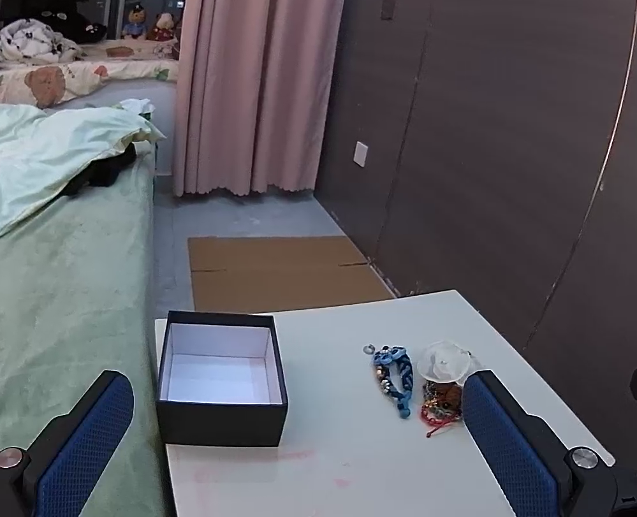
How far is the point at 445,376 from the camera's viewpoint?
374mm

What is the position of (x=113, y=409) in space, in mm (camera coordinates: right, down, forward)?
(-54, 41, 89)

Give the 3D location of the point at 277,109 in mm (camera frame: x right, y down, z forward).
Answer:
(-180, -677, 1695)

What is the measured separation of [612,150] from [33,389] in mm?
987

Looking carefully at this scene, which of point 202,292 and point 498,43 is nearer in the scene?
point 498,43

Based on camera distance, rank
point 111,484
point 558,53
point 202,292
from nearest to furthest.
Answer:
point 111,484 < point 558,53 < point 202,292

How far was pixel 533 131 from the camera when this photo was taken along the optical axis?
0.795m

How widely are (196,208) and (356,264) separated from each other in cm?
77.9

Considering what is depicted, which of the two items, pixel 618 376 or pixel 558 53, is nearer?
pixel 618 376

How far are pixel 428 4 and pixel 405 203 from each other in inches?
27.70

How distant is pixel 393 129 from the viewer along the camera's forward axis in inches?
53.32

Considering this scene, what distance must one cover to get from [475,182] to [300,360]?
0.799 m

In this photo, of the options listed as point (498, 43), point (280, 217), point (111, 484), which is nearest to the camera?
point (111, 484)

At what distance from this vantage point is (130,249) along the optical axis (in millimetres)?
558

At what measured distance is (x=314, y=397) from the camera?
0.378 metres

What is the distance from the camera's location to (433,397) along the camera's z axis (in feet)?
1.274

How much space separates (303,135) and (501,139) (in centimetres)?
107.3

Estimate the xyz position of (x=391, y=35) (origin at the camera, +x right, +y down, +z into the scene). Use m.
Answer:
(0.288, -0.840, 1.295)

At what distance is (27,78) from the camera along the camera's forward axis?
4.166 ft

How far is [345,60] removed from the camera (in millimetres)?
1649

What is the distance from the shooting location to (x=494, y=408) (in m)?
0.086

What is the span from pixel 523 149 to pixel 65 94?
5.826ft
